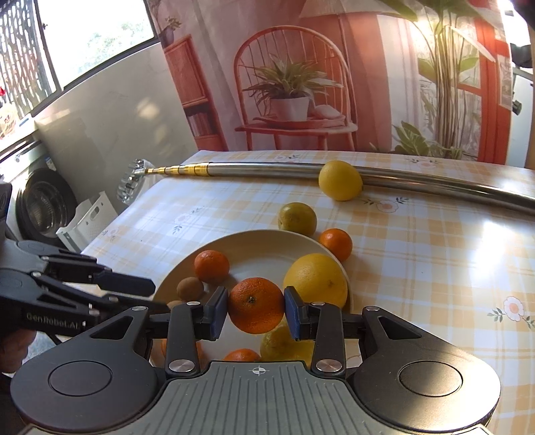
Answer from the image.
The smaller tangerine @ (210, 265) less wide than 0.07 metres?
Yes
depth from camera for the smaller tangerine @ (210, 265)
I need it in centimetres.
25.3 centimetres
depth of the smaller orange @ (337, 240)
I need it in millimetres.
243 millimetres
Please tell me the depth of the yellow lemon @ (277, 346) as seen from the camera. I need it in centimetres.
15.9 centimetres
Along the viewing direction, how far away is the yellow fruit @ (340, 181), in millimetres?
311 millimetres
